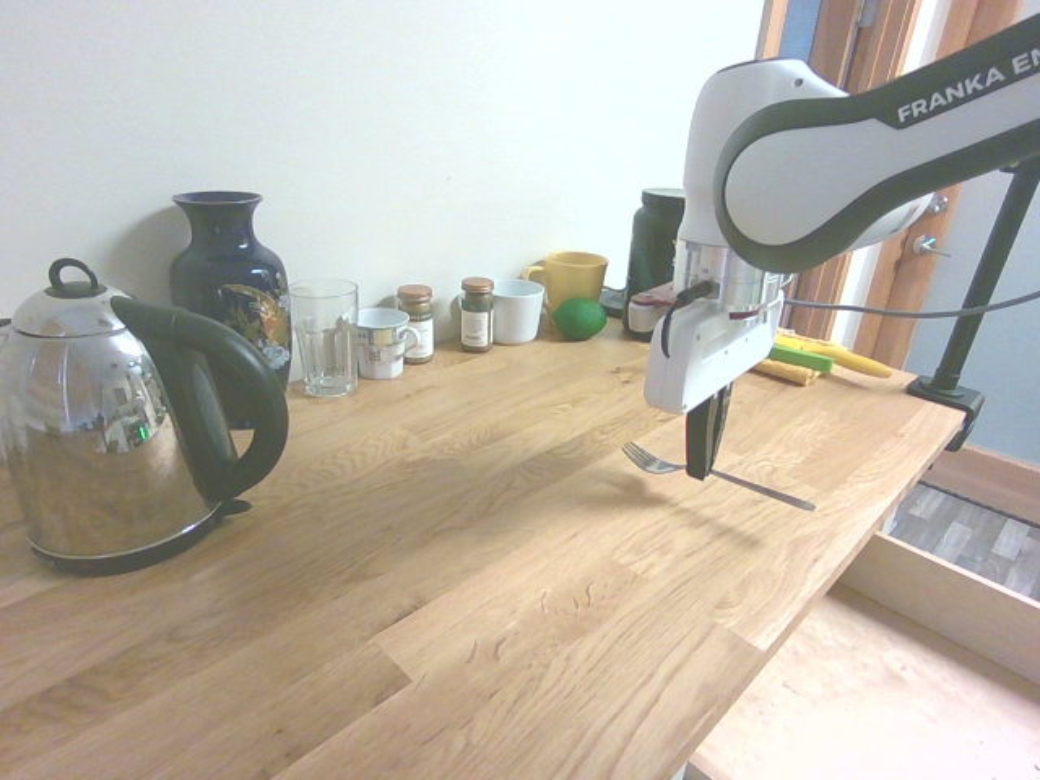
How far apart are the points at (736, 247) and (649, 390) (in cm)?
13.8
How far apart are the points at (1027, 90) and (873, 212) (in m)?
0.080
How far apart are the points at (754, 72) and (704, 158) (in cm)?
6.5
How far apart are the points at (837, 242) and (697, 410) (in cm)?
23.4
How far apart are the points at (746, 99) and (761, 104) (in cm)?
1.1
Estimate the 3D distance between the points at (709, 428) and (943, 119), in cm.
31.2
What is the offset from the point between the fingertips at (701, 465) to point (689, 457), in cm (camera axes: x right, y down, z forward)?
-1.2, -0.8, -0.5
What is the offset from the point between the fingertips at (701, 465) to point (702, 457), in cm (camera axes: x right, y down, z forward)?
-0.3, -1.0, -1.6
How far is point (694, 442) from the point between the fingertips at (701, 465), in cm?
3.1
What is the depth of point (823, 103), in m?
0.353
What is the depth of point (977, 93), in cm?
30.7
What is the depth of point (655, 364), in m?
0.498
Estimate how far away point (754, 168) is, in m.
0.372
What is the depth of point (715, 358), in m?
0.524
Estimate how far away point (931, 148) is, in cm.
32.3
